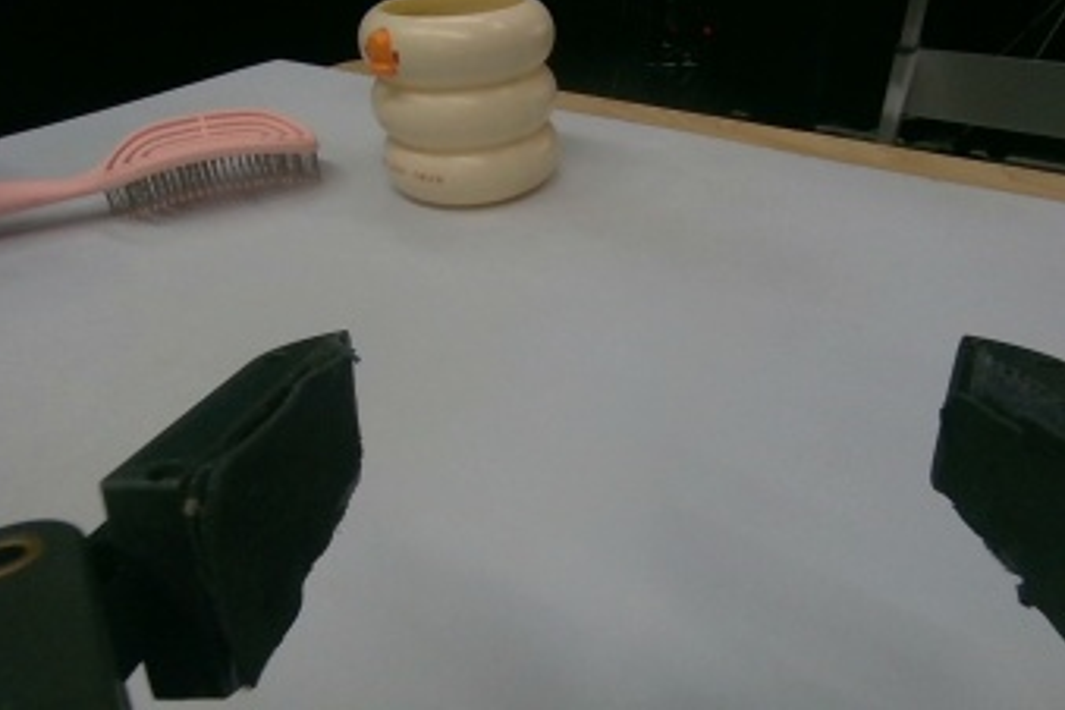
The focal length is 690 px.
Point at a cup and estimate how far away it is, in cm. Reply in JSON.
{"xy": [463, 98], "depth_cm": 34.4}
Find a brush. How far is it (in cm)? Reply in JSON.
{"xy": [199, 152], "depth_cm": 38.0}
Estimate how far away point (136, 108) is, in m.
0.556
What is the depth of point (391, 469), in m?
0.224
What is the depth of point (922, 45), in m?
1.530
